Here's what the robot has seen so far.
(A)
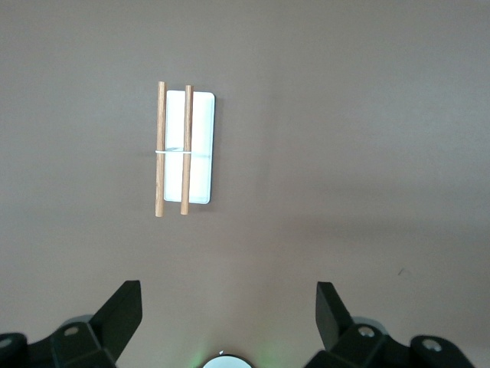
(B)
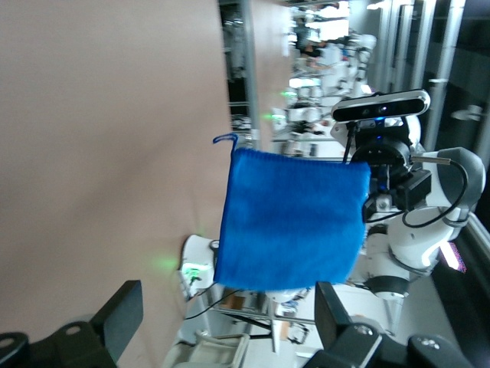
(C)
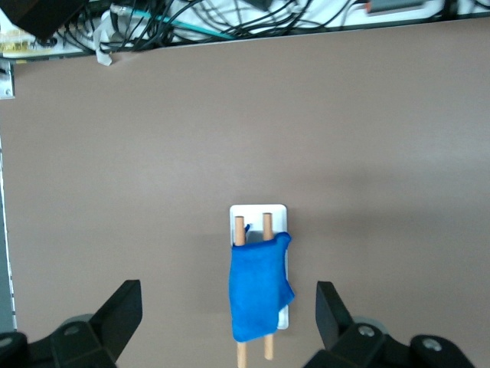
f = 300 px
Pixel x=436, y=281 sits 54 cm from the camera.
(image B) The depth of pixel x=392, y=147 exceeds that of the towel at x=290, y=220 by 5 cm.
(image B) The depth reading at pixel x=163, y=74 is 90 cm.
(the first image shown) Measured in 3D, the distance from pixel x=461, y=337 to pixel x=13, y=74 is 118 cm.
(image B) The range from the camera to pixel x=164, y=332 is 94 cm.
